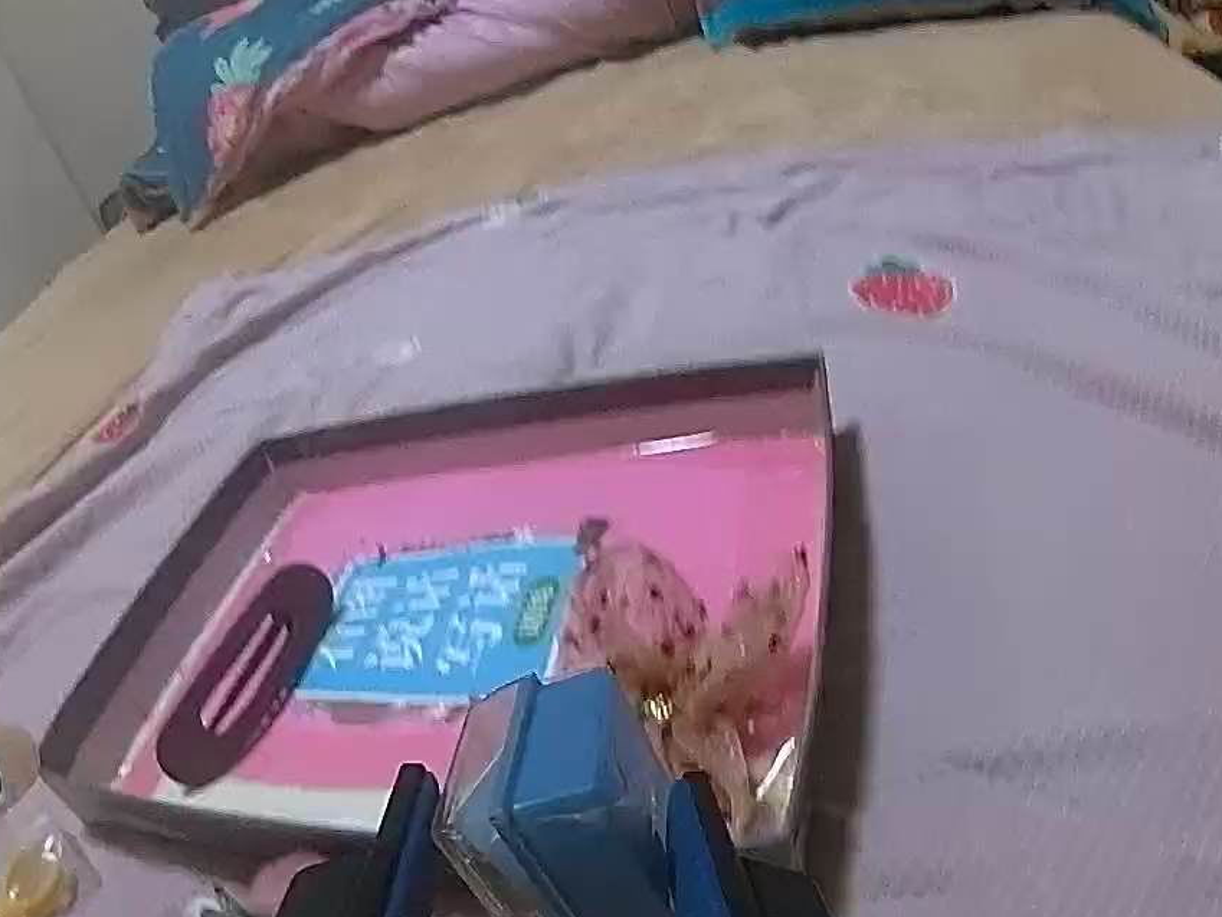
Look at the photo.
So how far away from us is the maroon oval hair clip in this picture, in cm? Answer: about 34.6cm
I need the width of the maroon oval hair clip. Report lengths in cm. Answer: about 3.7cm
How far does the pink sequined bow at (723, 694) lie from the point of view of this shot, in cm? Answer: about 25.2cm
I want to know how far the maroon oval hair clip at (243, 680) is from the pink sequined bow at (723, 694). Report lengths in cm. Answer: about 19.9cm
